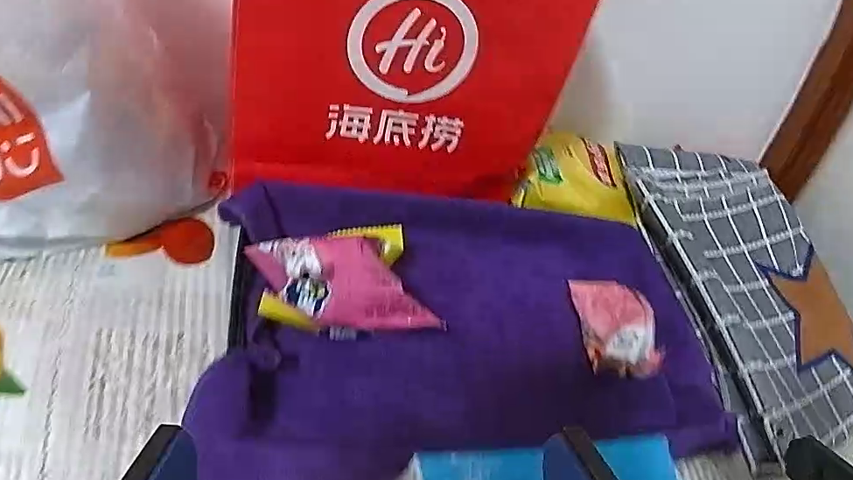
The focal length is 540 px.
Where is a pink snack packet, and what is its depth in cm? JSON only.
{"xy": [339, 280], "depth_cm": 30.0}
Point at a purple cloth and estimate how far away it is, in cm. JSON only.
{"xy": [300, 415], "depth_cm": 30.1}
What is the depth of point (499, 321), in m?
0.376
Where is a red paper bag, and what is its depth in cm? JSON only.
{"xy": [416, 3], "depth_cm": 29.1}
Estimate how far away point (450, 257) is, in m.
0.407
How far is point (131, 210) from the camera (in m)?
0.343
